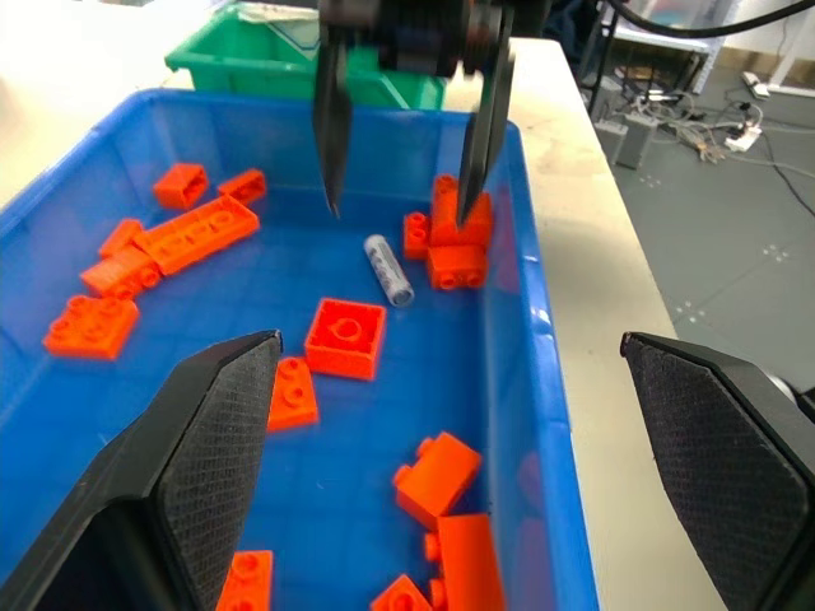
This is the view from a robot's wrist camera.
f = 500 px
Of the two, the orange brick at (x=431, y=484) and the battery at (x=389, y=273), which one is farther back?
battery

